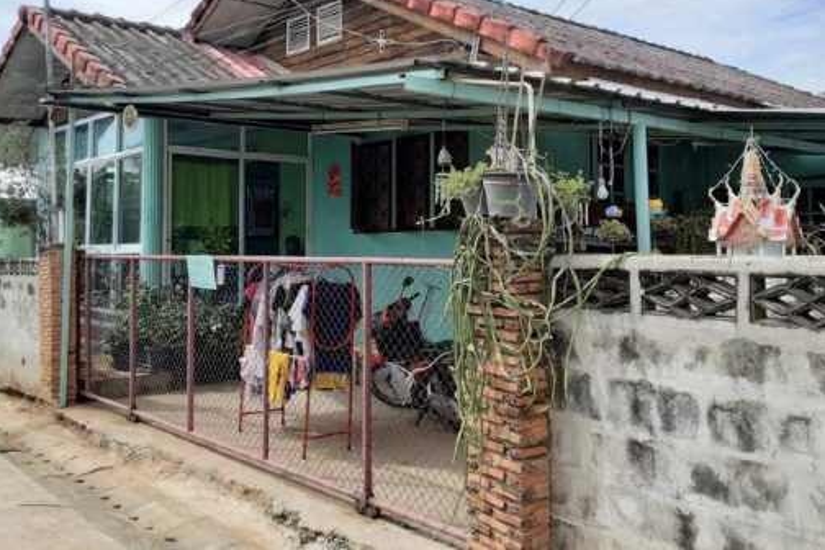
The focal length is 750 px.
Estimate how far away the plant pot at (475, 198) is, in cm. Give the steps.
Opposite edges: (481, 184), (481, 216)
Real size ≈ 16.3 cm
Apparent size = 216 - 184 = 32 px
Distance = focal length · real size / apparent size = 750 · 16.3 / 32 = 382.0 cm
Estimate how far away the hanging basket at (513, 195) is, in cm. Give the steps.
Opposite edges: (483, 195), (537, 195)
Real size ≈ 26.0 cm
Apparent size = 537 - 483 = 54 px
Distance = focal length · real size / apparent size = 750 · 26.0 / 54 = 361.1 cm
